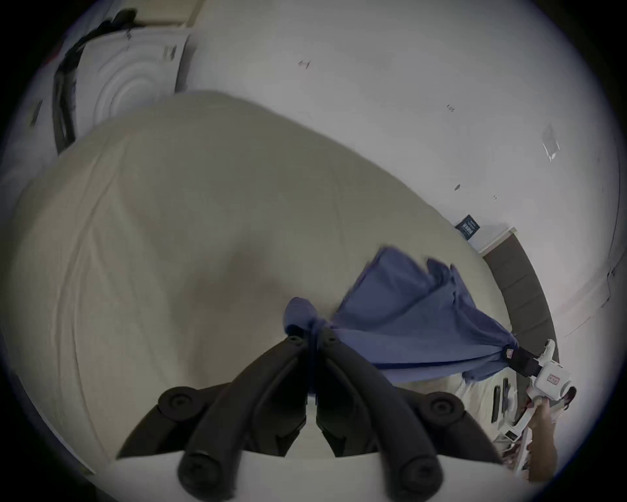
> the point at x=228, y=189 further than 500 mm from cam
Nope.
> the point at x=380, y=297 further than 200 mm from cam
Yep.
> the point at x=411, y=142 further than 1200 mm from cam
Nope.
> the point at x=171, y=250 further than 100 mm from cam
Yep.
